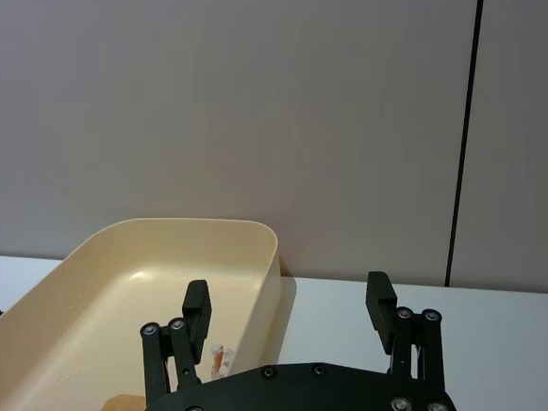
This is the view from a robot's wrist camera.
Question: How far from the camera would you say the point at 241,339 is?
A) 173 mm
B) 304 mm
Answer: B

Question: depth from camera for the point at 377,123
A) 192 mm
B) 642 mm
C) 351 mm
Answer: C

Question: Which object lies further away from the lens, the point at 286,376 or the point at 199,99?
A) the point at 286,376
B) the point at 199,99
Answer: B

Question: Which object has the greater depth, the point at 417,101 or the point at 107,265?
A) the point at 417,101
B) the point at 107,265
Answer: B

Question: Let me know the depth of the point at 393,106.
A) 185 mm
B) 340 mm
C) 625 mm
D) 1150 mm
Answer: B

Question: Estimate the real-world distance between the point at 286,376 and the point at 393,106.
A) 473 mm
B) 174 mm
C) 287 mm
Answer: C

